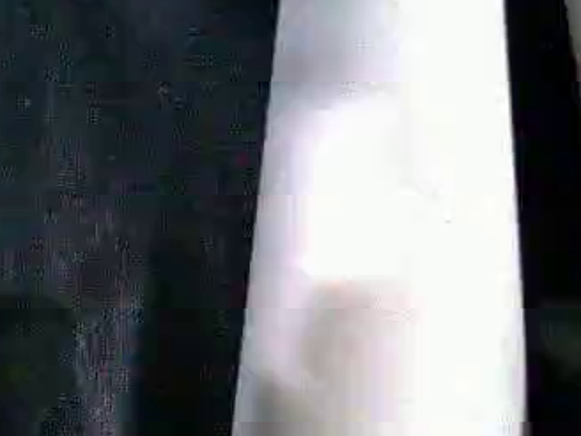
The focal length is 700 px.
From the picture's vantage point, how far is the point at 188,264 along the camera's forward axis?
0.145 metres

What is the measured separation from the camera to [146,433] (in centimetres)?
13.3

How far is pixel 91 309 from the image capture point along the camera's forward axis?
0.139 meters

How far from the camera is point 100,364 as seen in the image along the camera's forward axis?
136 millimetres

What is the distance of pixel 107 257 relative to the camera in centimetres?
14.3

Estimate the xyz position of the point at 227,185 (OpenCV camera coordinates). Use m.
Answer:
(-0.014, -0.007, 0.152)

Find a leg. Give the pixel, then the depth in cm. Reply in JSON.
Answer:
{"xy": [388, 254], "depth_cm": 8.5}

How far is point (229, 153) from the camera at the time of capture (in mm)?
154

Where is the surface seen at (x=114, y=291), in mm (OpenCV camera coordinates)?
(-36, 15, 141)

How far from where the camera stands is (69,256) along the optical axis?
14.2 centimetres

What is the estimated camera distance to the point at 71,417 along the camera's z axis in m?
0.132
